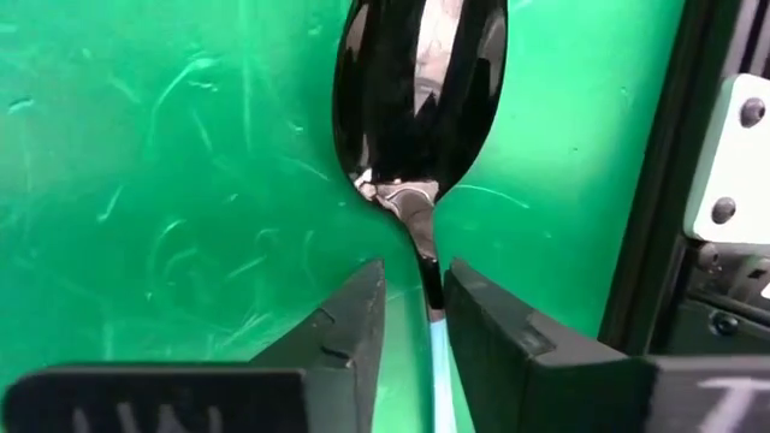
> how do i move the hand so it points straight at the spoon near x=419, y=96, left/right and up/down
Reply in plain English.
For a straight-on approach to the spoon near x=419, y=96, shift the end effector 0.1cm to the left and 4.9cm up.
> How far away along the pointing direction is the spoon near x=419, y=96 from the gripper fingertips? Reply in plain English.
For the fingertips to be even with the spoon near x=419, y=96, the arm must advance 0.7cm.
